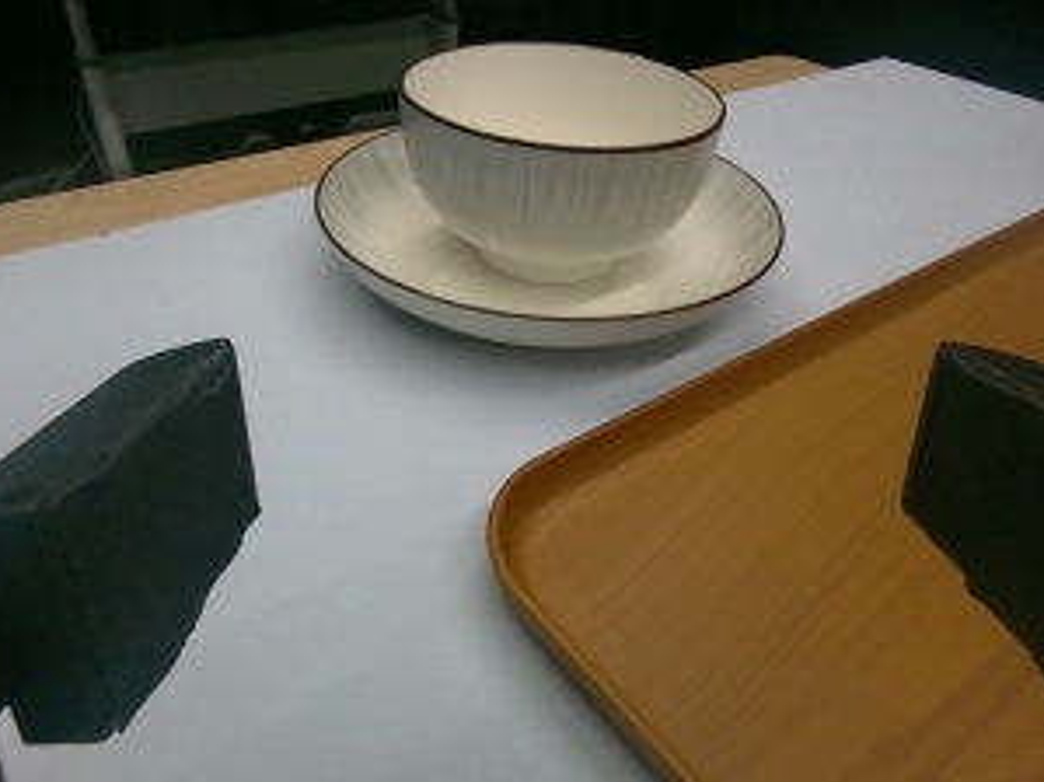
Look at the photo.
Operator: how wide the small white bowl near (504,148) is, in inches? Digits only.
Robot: 3.9
